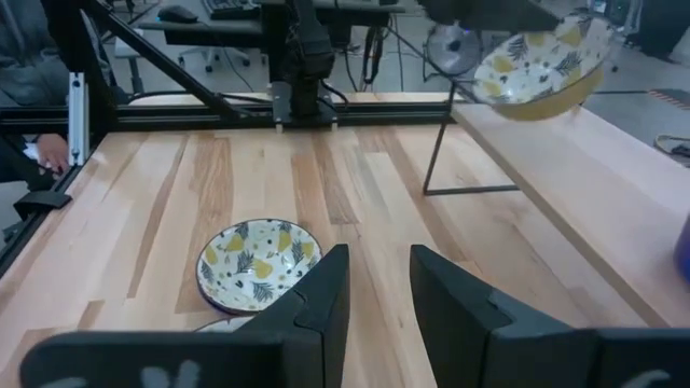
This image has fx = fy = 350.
Grasp planning: width of the patterned bowl @ (535,68)?
3.3 inches
Looking at this photo, what's the depth of the patterned bowl @ (535,68)?
13.9 inches
